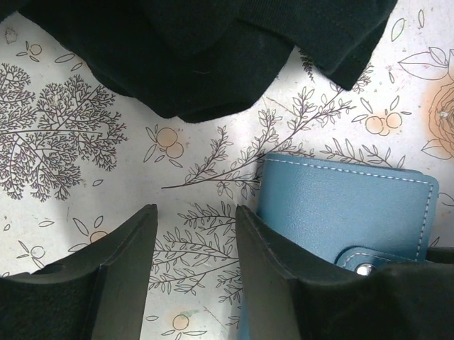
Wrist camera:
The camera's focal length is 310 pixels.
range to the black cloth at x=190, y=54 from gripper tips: 8.2 centimetres
